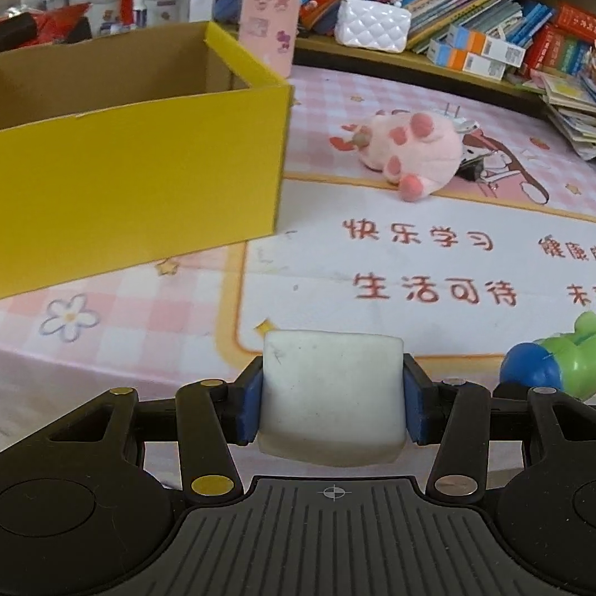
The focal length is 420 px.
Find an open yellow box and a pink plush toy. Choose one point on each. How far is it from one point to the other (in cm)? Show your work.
Open yellow box: at (106, 181), depth ≈ 20.9 cm
Pink plush toy: at (412, 150), depth ≈ 36.1 cm
Difference across the image ≈ 20.7 cm
Depth difference = 36.1 − 20.9 = 15.2 cm
Total distance = √(difference across the image² + depth difference²) = √(20.7² + 15.2²) = 25.7 cm
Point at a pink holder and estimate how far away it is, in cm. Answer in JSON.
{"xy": [273, 22], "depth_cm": 50.0}
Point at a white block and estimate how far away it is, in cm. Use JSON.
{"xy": [331, 395], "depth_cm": 12.6}
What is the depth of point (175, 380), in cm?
21.0
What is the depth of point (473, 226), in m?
0.375
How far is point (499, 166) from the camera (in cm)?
49.4
